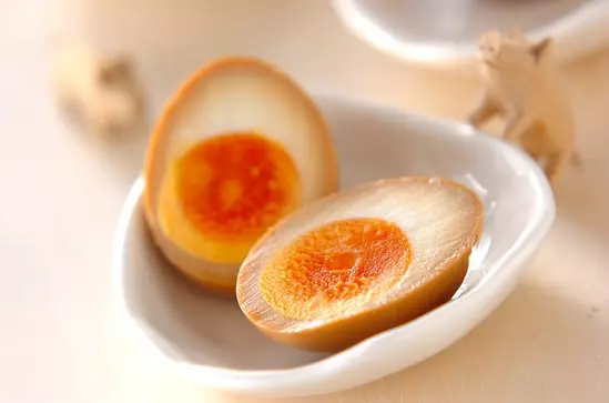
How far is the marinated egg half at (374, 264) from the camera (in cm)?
51.8
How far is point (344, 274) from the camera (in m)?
0.508
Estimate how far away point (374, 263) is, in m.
0.508
